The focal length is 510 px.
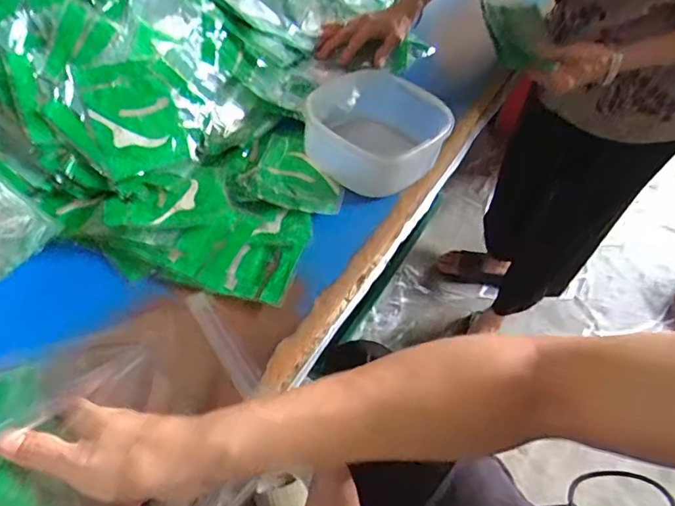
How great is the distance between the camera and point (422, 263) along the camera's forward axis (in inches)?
60.12

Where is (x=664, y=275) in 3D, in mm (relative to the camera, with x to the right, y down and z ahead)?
(953, 64, 1574)

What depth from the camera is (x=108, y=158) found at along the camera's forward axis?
578 millimetres

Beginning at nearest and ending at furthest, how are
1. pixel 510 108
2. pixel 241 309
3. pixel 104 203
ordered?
pixel 241 309 → pixel 104 203 → pixel 510 108

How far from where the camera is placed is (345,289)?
1.808 feet

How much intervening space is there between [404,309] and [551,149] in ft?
1.84

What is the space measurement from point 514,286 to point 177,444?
1258 millimetres

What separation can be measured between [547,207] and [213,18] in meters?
0.86

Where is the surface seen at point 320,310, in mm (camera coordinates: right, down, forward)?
(-18, 59, 525)

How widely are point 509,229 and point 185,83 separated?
93.6 cm

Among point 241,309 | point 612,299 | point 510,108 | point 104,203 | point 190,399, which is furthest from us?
point 612,299

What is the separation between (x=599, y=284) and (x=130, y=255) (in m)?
1.36

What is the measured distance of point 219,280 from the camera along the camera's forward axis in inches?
20.45

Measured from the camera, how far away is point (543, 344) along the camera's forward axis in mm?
359

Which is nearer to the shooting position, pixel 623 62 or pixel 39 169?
pixel 39 169

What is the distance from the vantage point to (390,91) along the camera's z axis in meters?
0.68

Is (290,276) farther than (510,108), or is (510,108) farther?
(510,108)

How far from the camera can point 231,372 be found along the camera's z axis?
0.45 metres

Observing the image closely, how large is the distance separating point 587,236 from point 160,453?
46.26 inches

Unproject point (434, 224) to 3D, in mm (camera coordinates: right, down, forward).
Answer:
(296, -88, 1602)

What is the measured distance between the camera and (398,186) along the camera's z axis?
0.62m

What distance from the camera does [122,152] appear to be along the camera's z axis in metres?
0.58

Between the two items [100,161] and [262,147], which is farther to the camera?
[262,147]
